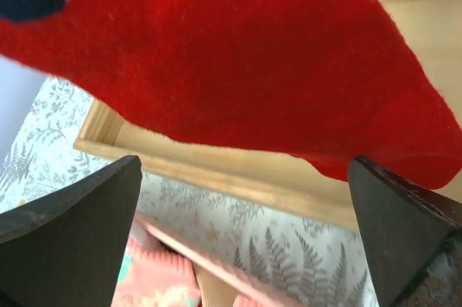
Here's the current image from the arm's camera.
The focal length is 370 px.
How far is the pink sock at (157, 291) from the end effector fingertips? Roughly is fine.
242 millimeters
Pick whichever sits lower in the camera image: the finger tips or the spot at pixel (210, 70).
the finger tips
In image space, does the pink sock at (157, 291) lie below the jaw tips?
yes
